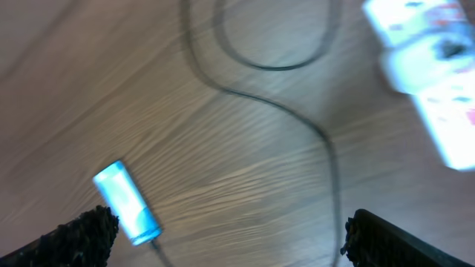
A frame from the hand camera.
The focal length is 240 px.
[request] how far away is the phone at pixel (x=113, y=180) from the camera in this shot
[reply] 45 cm.
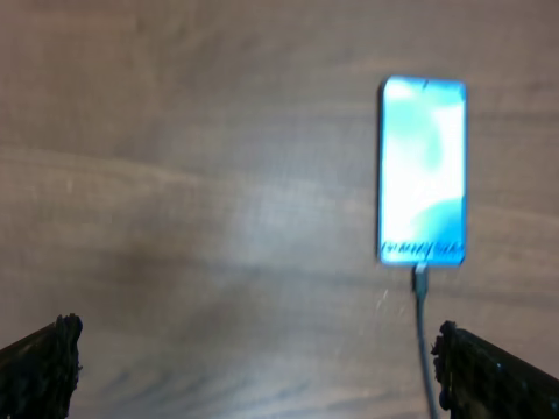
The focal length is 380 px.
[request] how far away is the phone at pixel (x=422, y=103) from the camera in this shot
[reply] 32 cm.
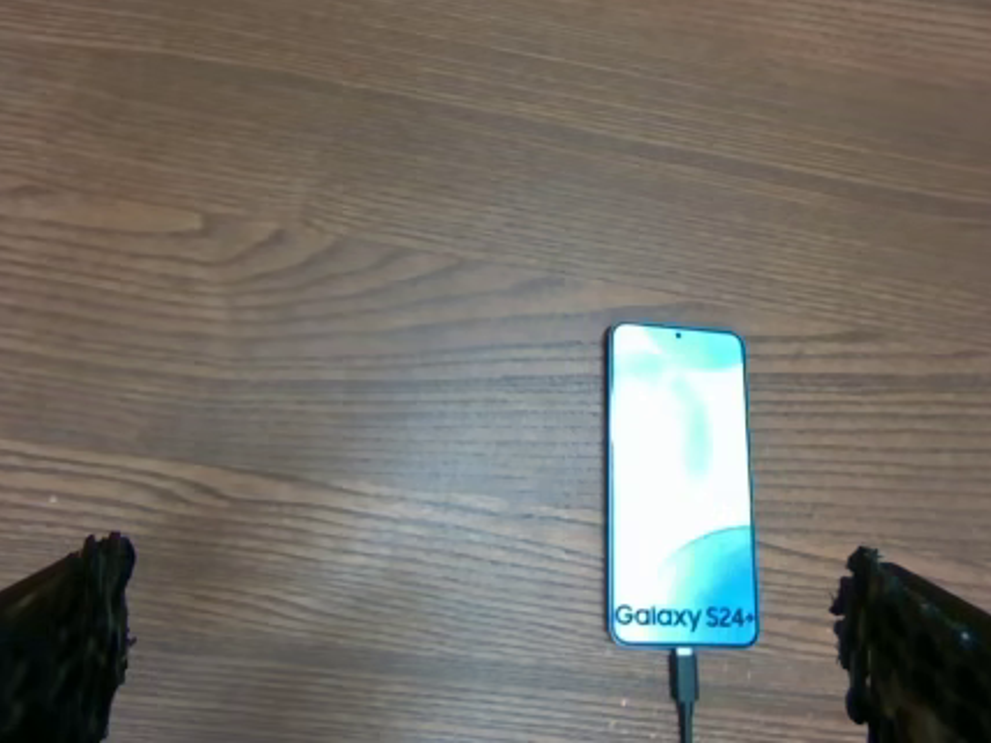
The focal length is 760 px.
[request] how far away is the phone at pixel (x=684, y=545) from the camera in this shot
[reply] 37 cm.
